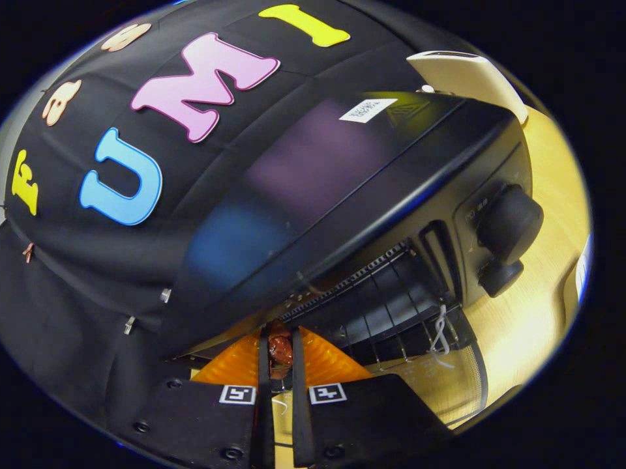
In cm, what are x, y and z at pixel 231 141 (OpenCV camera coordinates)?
(-21.2, -29.9, 50.8)

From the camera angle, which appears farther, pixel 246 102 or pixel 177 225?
pixel 177 225

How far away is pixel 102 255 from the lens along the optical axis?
52.7cm

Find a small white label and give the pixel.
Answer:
(368, 110)

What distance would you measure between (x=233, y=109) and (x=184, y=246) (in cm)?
54.9

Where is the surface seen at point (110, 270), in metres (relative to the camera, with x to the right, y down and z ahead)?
(-0.816, 0.164, 0.566)

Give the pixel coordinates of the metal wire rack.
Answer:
(377, 306)

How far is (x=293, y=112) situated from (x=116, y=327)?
4.049 feet

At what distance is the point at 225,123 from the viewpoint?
468 millimetres

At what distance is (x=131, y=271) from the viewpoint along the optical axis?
61.5 centimetres

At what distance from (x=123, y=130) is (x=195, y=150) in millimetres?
265

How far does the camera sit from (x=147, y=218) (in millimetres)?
555

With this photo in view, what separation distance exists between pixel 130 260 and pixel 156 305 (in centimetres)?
30.6

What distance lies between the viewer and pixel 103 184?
423 mm

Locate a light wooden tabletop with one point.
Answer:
(533, 313)

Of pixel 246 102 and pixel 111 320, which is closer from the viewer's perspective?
pixel 246 102

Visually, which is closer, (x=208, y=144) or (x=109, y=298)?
(x=208, y=144)

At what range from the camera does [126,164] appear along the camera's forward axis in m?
0.43

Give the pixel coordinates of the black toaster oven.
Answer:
(350, 189)

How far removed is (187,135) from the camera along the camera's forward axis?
455mm

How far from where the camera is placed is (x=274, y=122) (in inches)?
19.80
